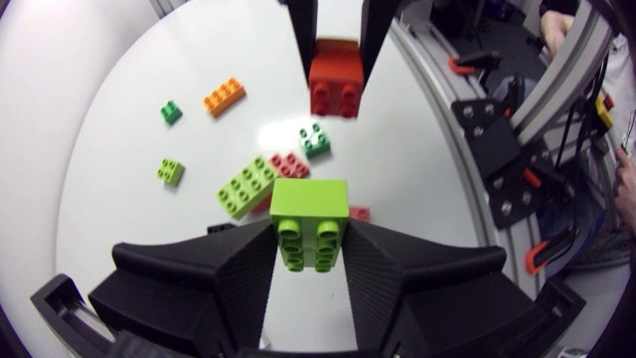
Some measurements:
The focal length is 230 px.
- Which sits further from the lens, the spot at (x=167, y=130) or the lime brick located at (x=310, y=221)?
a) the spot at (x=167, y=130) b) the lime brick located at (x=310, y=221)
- a
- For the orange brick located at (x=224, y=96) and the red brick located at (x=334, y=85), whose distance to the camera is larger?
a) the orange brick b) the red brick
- a
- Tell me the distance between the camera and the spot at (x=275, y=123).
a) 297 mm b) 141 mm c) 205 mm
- a
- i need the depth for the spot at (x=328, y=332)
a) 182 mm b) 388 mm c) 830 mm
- a
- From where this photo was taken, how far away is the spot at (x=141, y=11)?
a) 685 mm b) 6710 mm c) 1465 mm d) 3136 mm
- a
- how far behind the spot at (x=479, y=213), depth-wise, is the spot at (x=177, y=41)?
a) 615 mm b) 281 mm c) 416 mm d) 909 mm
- b
